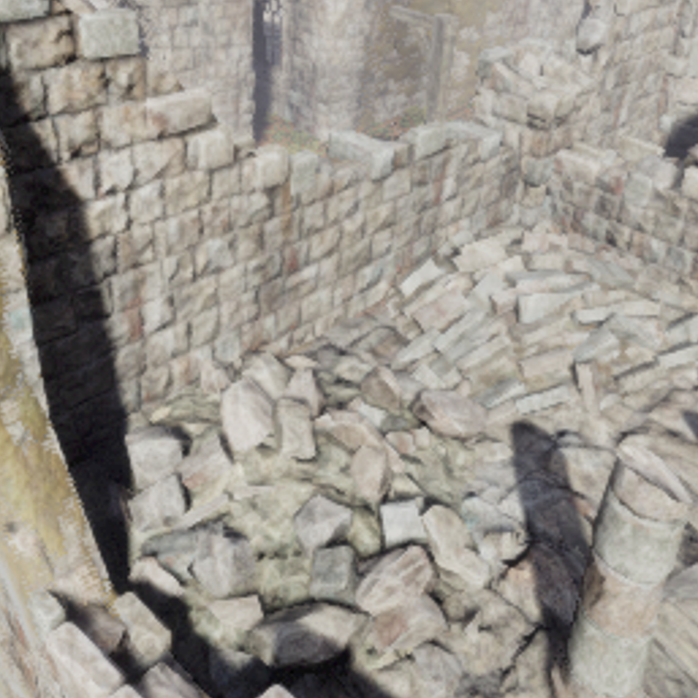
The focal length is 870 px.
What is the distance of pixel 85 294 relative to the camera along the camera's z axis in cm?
810

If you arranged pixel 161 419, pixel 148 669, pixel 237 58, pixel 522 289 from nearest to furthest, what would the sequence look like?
1. pixel 148 669
2. pixel 161 419
3. pixel 522 289
4. pixel 237 58

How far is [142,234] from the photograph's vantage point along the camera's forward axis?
8.32 meters

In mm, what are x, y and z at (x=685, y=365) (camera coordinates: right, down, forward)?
(4236, 155, 11009)

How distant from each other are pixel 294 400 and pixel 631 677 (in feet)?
12.6

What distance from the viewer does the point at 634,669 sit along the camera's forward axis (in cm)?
656

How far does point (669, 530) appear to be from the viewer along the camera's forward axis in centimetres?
591

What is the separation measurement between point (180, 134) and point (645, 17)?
379 inches

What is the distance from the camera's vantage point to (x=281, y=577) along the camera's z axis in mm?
7605

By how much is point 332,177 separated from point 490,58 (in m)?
4.22

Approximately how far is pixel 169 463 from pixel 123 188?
2595 millimetres

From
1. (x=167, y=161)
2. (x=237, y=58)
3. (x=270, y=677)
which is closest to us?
(x=270, y=677)

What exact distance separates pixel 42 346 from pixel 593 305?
22.0ft

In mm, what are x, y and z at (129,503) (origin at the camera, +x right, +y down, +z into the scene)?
(-1969, 1339, 7989)

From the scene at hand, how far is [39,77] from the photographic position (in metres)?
6.81

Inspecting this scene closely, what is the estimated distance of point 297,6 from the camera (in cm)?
2169

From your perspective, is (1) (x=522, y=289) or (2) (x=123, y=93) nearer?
(2) (x=123, y=93)

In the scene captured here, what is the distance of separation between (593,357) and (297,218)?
12.9ft

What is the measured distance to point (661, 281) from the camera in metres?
12.7

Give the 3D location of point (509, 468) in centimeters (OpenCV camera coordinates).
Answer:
(169, 121, 934)

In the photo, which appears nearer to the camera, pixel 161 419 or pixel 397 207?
pixel 161 419

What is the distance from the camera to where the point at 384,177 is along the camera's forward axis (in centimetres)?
1081

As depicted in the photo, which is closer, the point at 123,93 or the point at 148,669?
the point at 148,669
